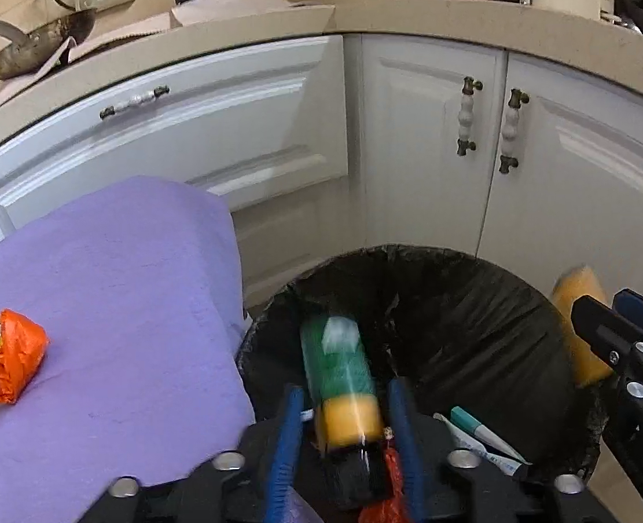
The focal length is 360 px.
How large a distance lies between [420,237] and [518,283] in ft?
1.313

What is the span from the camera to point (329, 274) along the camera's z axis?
1.051 ft

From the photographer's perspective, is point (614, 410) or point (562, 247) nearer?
point (614, 410)

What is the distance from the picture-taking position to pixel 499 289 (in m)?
0.291

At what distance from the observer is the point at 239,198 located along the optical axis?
689 mm

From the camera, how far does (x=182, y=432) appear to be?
4.93 inches

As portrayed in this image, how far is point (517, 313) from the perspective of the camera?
272mm

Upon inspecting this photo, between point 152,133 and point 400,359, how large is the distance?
1.722 feet

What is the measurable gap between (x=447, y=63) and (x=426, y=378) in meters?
0.435

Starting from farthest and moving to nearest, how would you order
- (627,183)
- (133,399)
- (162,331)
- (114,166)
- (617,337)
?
(114,166), (627,183), (162,331), (133,399), (617,337)

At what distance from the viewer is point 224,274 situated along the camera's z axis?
11.04 inches

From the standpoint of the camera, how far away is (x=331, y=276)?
322 mm

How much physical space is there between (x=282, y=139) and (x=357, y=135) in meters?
0.171

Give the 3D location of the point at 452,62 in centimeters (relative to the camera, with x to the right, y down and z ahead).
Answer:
(18.1, -29.5, 43.3)

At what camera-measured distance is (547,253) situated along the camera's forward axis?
16.21 inches

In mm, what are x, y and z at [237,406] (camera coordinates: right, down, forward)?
(-37, 60, 138)

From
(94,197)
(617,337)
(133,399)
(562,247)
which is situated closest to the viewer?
(617,337)

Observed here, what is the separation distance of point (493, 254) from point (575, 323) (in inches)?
16.77

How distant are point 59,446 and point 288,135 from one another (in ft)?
2.097

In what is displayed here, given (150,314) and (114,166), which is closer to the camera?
(150,314)

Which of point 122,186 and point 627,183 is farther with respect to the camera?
point 122,186

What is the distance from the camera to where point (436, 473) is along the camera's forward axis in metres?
0.068

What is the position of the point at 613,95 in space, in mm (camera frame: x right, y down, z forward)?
(294, -187, 244)
